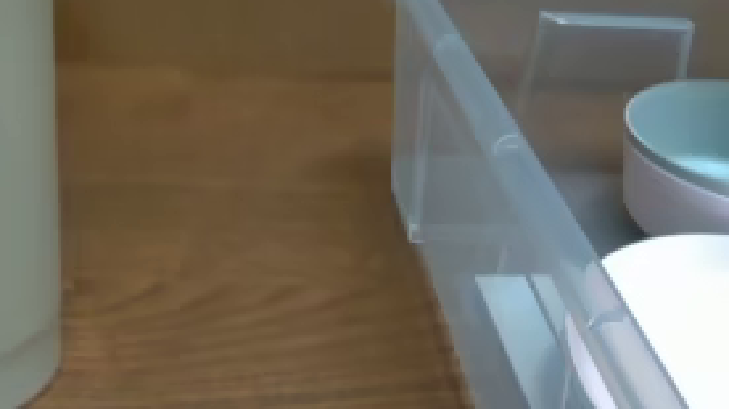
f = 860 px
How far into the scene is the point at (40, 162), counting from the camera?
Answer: About 282 mm.
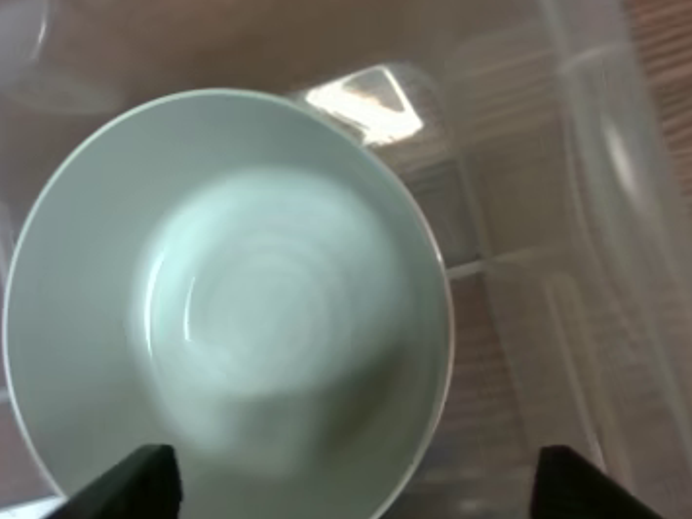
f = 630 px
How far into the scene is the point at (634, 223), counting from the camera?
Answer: About 204 mm.
